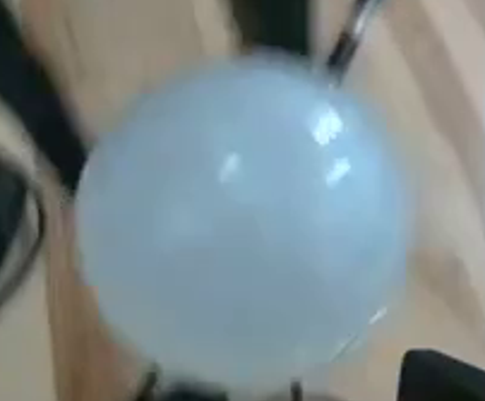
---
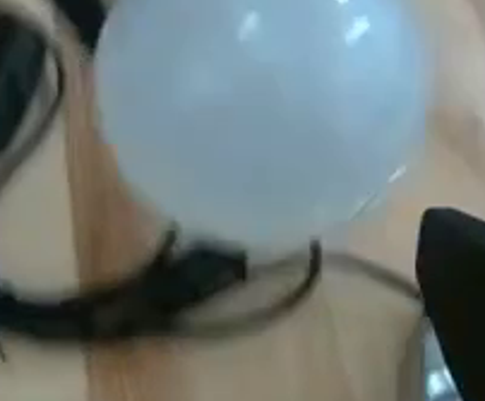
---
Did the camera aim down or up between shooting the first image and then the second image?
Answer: Down.
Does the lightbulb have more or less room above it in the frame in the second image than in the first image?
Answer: Less.
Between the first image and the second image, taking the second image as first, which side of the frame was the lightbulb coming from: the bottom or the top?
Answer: The top.
